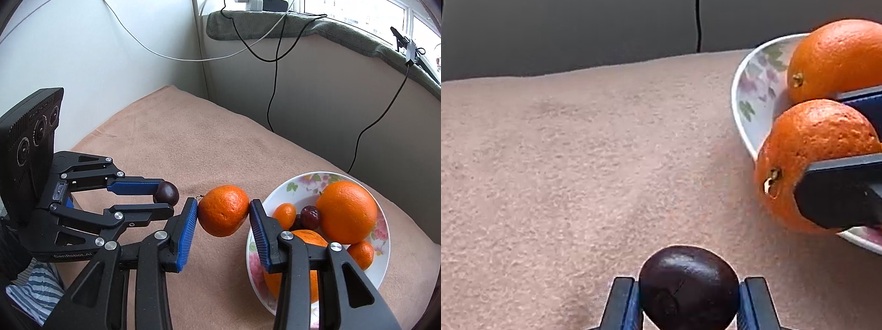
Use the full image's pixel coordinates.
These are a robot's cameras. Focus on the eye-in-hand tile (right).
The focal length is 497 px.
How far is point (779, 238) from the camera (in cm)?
22.3
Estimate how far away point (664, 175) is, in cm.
23.9
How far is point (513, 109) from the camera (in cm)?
25.7
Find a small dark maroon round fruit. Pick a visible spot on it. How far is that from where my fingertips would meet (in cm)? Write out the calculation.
Where the fingertips would meet: at (689, 293), depth ≈ 13.1 cm
Small dark maroon round fruit: at (688, 294), depth ≈ 11.3 cm
Forward = object depth - fingertip depth = 11.3 - 13.1 = -1.8 cm
Right of the fingertips ≈ 0.0 cm
Down from the fingertips ≈ -0.4 cm
Straight-line distance = √(forward² + right² + down²) = √((-1.8)² + 0.0² + (-0.4)²) = 1.8 cm
